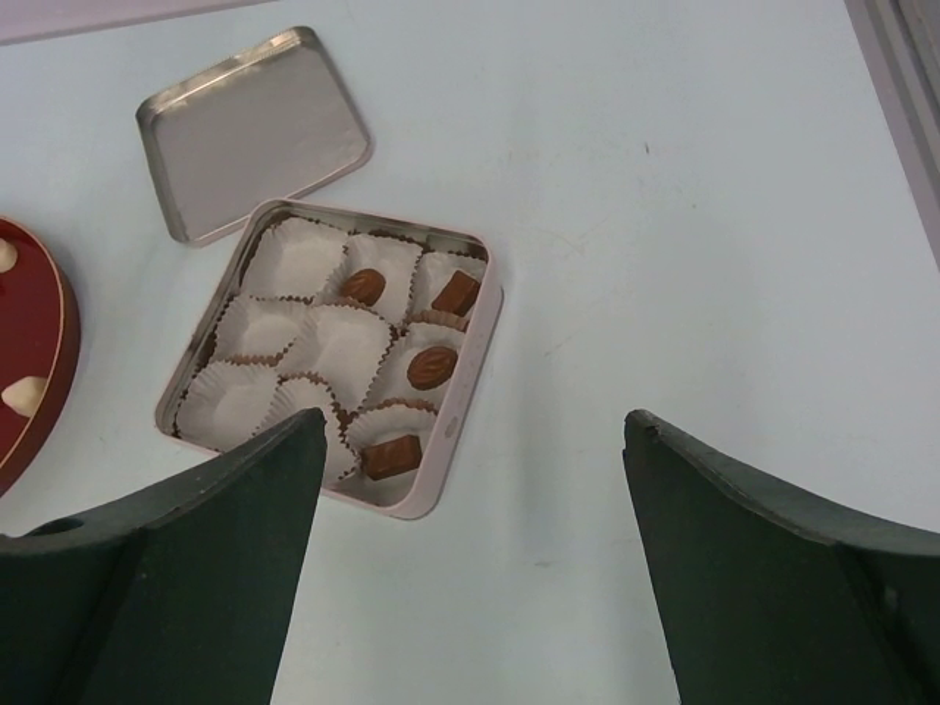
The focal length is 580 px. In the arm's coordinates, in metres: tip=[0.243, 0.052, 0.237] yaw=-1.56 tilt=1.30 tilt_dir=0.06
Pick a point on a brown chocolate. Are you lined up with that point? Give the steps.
Brown chocolate: pixel (456, 300)
Where the gripper would land, going straight down: (538, 525)
Gap right in the picture ≈ -0.046 m
Gap up in the picture ≈ 0.145 m
Picture right, in the arm's axes = (cos(yaw), sin(yaw)) = (cos(-1.56), sin(-1.56)) = (0.011, -1.000)
Picture up, in the arm's axes = (-sin(yaw), cos(yaw)) = (1.000, 0.011)
Move = gap right * picture right + gap up * picture up = -0.046 * (0.011, -1.000) + 0.145 * (1.000, 0.011) = (0.144, 0.048) m
Goal = tip + move = (0.243, 0.052) + (0.144, 0.048) = (0.387, 0.100) m
Length of the move = sqrt(0.144^2 + 0.048^2) = 0.152 m
Lined up (within 0.02 m)? 0.152 >= 0.02, so no
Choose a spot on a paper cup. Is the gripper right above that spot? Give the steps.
Paper cup: pixel (223, 410)
Where the gripper would land, going straight down: (538, 525)
Gap right in the picture ≈ -0.214 m
Gap up in the picture ≈ 0.080 m
Picture right, in the arm's axes = (cos(yaw), sin(yaw)) = (cos(-1.56), sin(-1.56)) = (0.011, -1.000)
Picture up, in the arm's axes = (-sin(yaw), cos(yaw)) = (1.000, 0.011)
Move = gap right * picture right + gap up * picture up = -0.214 * (0.011, -1.000) + 0.080 * (1.000, 0.011) = (0.078, 0.215) m
Goal = tip + move = (0.243, 0.052) + (0.078, 0.215) = (0.321, 0.267) m
Length of the move = sqrt(0.078^2 + 0.215^2) = 0.229 m
Lined up (within 0.02 m)? 0.229 >= 0.02, so no
